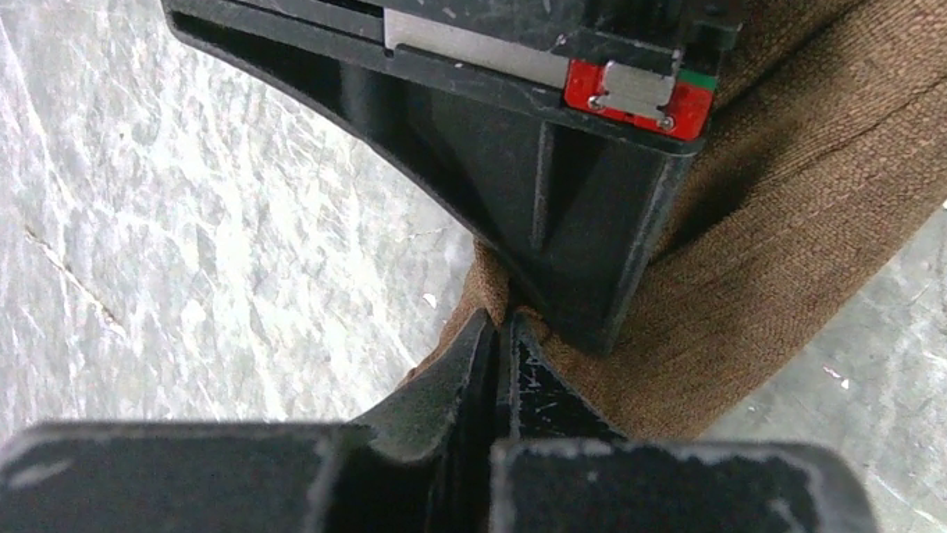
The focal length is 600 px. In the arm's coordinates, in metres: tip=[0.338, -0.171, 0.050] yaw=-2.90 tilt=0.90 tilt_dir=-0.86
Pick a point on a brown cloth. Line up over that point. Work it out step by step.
Brown cloth: at (928, 10)
Spot straight below the gripper: (568, 296)
Offset right in the image ≈ 0.086 m
Offset up in the image ≈ 0.067 m
Image right, in the arm's axes = (cos(yaw), sin(yaw)) = (cos(-2.90), sin(-2.90)) = (-0.971, -0.239)
Image up, in the arm's axes = (-sin(yaw), cos(yaw)) = (0.239, -0.971)
Move = offset right × image right + offset up × image up = 0.086 × (-0.971, -0.239) + 0.067 × (0.239, -0.971) = (-0.067, -0.086) m
Target = tip + move = (0.338, -0.171) + (-0.067, -0.086) = (0.271, -0.257) m
Length of the move = √((-0.067)² + (-0.086)²) = 0.109 m
Lined up before moving (within 0.02 m)? 0.109 ≥ 0.02, so no
